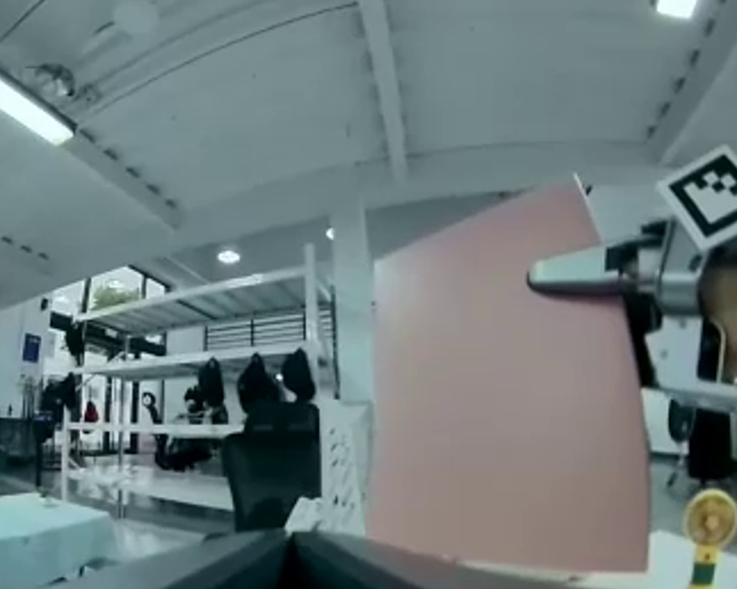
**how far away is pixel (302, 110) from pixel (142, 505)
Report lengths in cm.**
337.1 centimeters

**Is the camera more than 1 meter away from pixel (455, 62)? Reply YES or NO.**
YES

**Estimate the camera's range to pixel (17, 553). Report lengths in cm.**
51.8 centimeters

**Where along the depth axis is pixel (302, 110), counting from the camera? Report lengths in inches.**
83.0 inches

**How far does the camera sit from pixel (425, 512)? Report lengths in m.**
0.264 meters

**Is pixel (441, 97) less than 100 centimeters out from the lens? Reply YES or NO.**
NO

